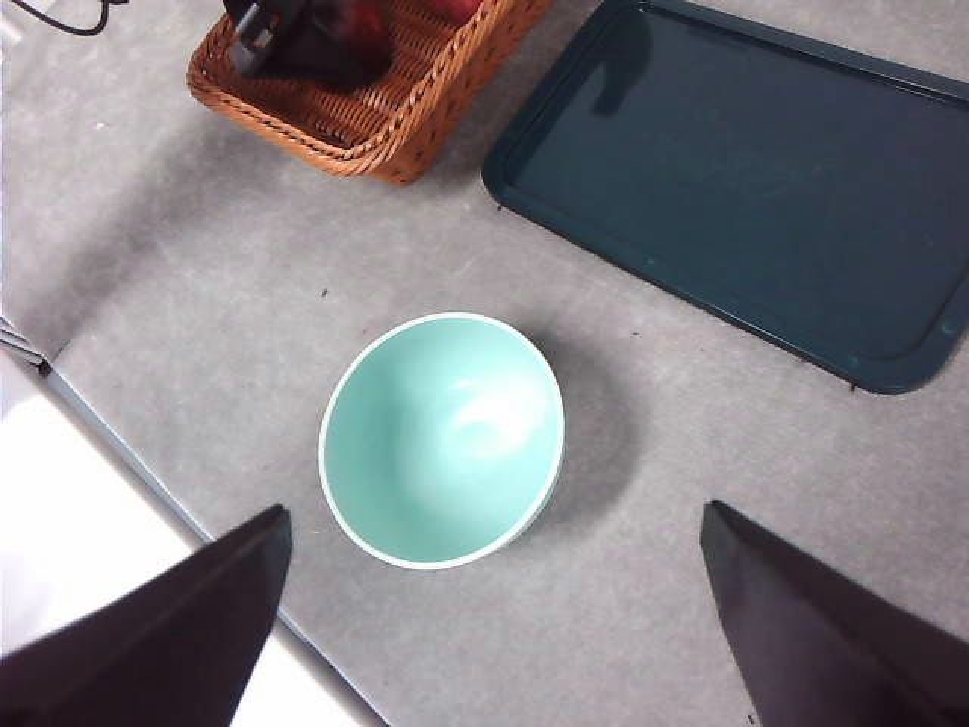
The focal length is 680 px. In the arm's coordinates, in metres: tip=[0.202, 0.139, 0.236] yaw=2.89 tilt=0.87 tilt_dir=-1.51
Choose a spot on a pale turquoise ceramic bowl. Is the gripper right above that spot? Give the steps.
Pale turquoise ceramic bowl: at (441, 438)
Where the gripper would land: (661, 623)
Gap right in the picture ≈ -0.105 m
Gap up in the picture ≈ 0.094 m
Picture right, in the arm's axes = (cos(yaw), sin(yaw)) = (cos(2.89), sin(2.89)) = (-0.969, 0.249)
Picture up, in the arm's axes = (-sin(yaw), cos(yaw)) = (-0.249, -0.969)
Move = gap right × picture right + gap up × picture up = -0.105 × (-0.969, 0.249) + 0.094 × (-0.249, -0.969) = (0.078, -0.117) m
New position = tip + move = (0.202, 0.139) + (0.078, -0.117) = (0.280, 0.022) m
Length of the move = √(0.078² + (-0.117)²) = 0.141 m
Lined up (within 0.02 m)? 0.141 ≥ 0.02, so no
